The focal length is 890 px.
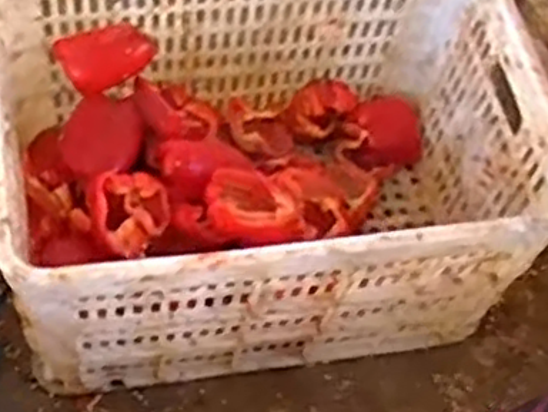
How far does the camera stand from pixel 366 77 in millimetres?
1110

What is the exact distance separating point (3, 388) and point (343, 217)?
42.1cm

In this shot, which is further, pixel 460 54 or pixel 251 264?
pixel 460 54

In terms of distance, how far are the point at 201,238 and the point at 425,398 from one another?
311 mm

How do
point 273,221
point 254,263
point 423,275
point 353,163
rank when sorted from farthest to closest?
point 353,163
point 273,221
point 423,275
point 254,263

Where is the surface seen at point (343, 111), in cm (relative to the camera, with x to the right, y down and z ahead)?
(8.3, -11.4, 109.9)

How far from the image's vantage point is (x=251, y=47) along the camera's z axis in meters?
1.028

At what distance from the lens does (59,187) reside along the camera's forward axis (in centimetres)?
95.3

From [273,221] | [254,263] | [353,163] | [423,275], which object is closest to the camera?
[254,263]

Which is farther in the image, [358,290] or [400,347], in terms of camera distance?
[400,347]

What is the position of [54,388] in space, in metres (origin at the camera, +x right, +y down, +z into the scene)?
(-0.232, 0.194, 0.924)

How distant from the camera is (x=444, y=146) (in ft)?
3.485

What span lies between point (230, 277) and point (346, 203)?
1.125 feet

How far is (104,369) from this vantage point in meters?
0.913

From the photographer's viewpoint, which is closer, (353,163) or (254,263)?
(254,263)

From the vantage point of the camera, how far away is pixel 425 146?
1110 mm

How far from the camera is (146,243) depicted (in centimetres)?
89.6

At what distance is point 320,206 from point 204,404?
0.842ft

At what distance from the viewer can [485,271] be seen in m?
0.873

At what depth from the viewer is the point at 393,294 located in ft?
2.847

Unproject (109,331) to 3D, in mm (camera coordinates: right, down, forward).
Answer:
(-154, 117, 820)

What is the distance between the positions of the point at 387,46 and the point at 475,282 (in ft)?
1.087

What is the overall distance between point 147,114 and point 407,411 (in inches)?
16.94
